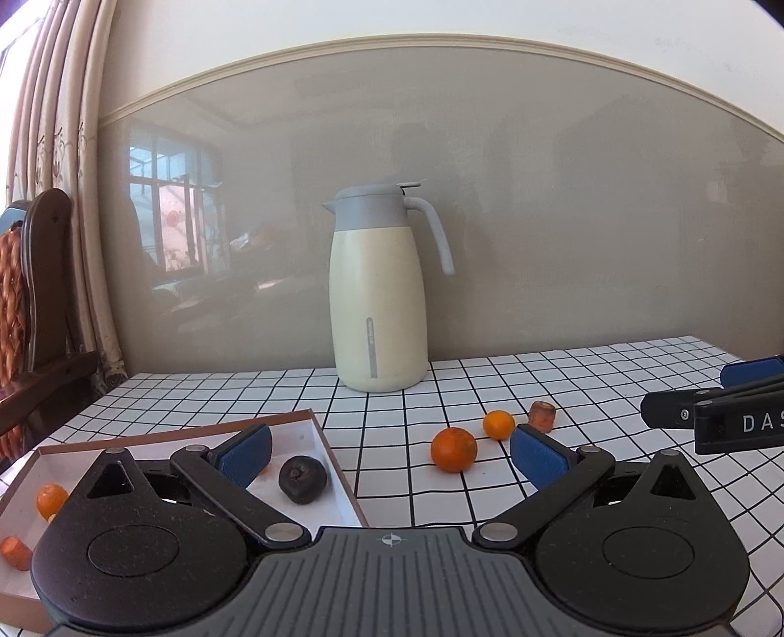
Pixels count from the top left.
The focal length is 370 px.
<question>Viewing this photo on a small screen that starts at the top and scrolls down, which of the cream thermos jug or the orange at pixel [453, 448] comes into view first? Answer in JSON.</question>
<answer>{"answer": "the cream thermos jug"}</answer>
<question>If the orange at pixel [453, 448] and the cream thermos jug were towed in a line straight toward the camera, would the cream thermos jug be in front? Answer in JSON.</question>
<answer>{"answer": "no"}</answer>
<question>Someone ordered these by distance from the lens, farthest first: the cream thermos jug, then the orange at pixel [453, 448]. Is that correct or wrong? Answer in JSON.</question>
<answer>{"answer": "correct"}</answer>
